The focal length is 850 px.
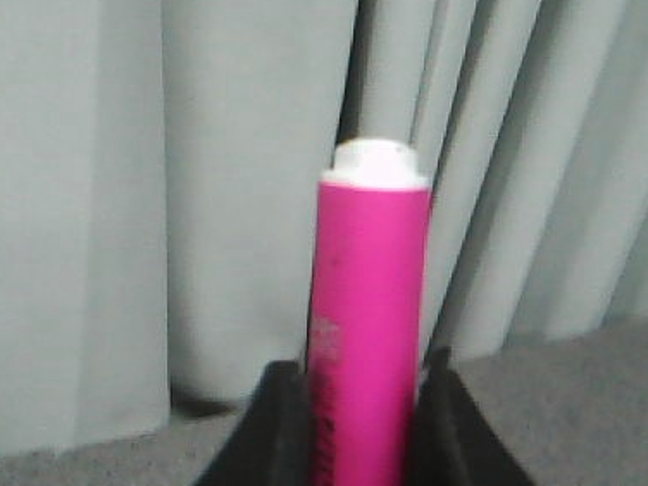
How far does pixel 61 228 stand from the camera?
36.5 cm

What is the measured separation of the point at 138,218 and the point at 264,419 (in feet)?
0.99

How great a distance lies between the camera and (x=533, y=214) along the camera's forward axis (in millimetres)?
559

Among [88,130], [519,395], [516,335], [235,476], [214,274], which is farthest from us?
[516,335]

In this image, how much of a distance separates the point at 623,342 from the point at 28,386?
1.449 ft

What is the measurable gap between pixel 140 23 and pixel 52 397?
0.609ft

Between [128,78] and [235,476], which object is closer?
[235,476]

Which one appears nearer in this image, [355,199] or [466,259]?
[355,199]

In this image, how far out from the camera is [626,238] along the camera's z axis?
63.2cm

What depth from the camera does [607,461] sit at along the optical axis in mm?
519

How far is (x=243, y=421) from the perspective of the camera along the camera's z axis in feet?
0.31

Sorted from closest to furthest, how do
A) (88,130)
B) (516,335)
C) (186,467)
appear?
1. (88,130)
2. (186,467)
3. (516,335)

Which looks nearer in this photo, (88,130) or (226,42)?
(88,130)

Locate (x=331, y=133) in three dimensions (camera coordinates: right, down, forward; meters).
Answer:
(0.004, -0.059, 0.453)

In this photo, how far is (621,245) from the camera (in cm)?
63.6

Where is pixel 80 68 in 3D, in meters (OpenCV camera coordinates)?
(-0.093, -0.067, 0.329)

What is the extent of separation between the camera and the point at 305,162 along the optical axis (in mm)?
458

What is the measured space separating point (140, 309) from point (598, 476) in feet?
0.94

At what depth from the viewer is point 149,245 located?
1.318 feet

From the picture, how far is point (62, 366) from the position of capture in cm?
40.6

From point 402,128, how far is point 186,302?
0.15m

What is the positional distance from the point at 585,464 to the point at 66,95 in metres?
0.37

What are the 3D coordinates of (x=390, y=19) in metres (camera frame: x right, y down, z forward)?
(0.033, -0.111, 0.416)
